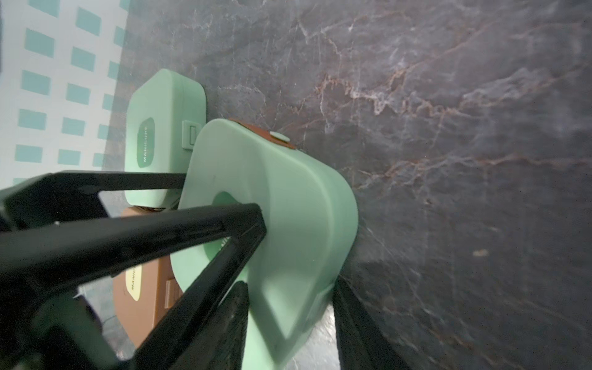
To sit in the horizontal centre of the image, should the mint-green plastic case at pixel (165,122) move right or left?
right
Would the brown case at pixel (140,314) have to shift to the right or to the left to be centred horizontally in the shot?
right
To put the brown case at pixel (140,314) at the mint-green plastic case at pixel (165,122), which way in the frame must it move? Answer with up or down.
up
